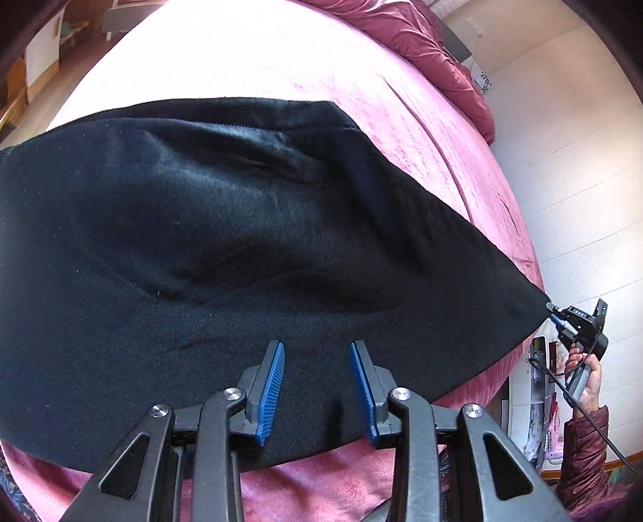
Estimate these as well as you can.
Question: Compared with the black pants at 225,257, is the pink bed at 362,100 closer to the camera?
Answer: No

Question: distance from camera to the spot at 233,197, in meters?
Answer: 0.145 m, roughly.

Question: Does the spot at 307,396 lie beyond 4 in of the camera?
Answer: Yes

